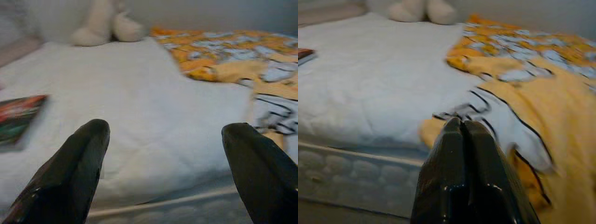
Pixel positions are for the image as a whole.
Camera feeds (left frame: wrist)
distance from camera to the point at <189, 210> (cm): 36
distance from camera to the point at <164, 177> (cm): 34
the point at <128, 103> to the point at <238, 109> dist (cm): 27
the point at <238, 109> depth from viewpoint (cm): 44
